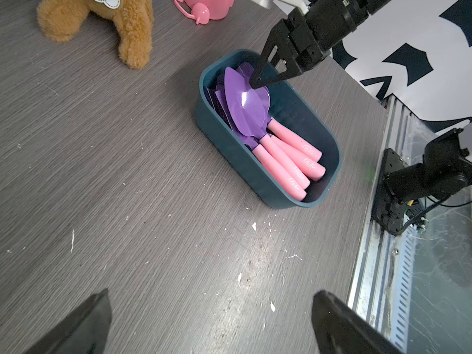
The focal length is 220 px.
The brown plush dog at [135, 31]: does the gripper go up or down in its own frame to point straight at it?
up
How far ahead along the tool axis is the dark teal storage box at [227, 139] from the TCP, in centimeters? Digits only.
24.6
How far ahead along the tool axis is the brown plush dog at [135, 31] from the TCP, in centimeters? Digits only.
31.9
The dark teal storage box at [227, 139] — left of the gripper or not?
no
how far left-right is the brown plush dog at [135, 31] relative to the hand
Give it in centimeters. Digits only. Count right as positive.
-10.5
